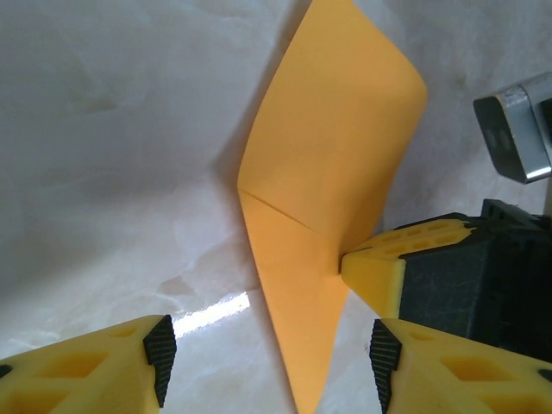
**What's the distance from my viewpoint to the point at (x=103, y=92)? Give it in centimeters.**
10.8 centimeters

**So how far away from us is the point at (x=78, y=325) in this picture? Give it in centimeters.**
11.4 centimeters

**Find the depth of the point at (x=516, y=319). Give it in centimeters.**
14.7 centimeters

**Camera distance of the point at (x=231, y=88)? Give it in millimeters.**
134 millimeters

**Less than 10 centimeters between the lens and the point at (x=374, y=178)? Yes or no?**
No

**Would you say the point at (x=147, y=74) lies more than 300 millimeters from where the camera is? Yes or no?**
No

